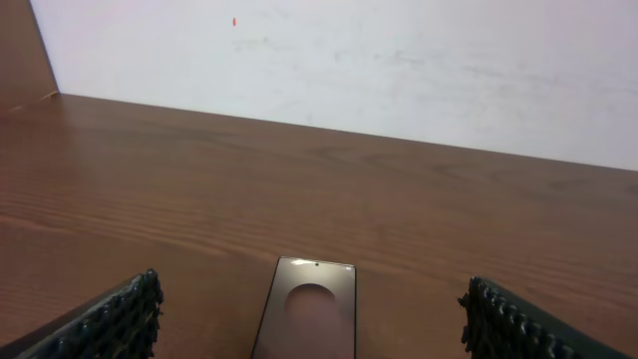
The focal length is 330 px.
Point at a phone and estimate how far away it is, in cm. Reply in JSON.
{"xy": [309, 317], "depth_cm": 27.4}
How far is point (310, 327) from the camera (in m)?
0.267
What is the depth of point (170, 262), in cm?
30.7
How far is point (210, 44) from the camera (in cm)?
54.5
